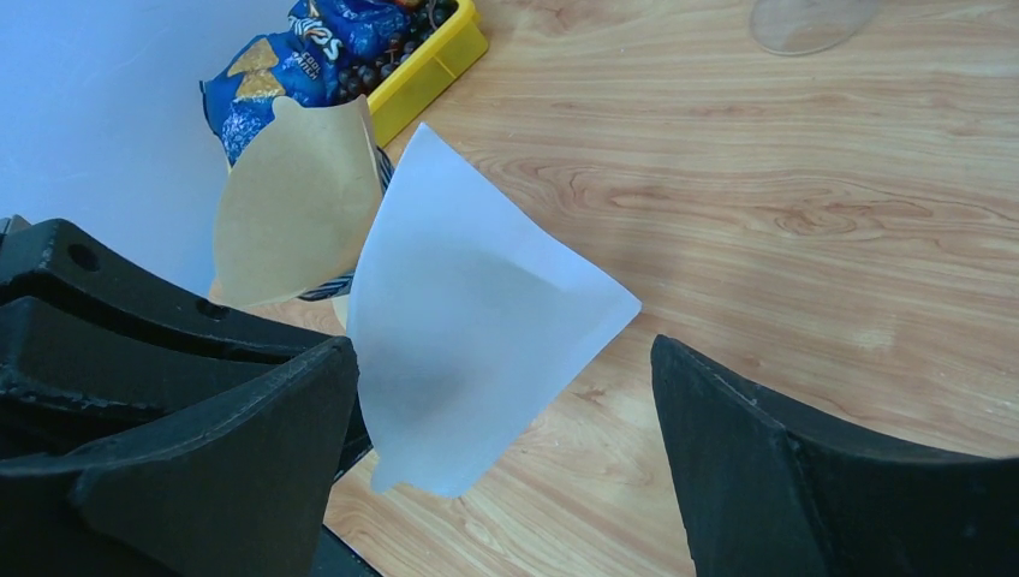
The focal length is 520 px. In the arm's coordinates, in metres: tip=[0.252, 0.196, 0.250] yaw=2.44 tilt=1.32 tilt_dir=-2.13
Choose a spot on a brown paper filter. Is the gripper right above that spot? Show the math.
Brown paper filter: at (302, 195)
Going straight down, the gripper lands at: (561, 381)
Error right in the picture ≈ -0.147 m
Error up in the picture ≈ 0.121 m
Picture right, in the arm's axes = (cos(yaw), sin(yaw)) = (cos(2.44), sin(2.44)) = (-0.764, 0.645)
Picture up, in the arm's axes = (-sin(yaw), cos(yaw)) = (-0.645, -0.764)
Move = error right × picture right + error up × picture up = -0.147 × (-0.764, 0.645) + 0.121 × (-0.645, -0.764) = (0.034, -0.187) m
Target = tip + move = (0.252, 0.196) + (0.034, -0.187) = (0.286, 0.009) m
Distance to move = √(0.034² + (-0.187)²) = 0.190 m
Lined up (within 0.02 m)? 0.190 ≥ 0.02, so no
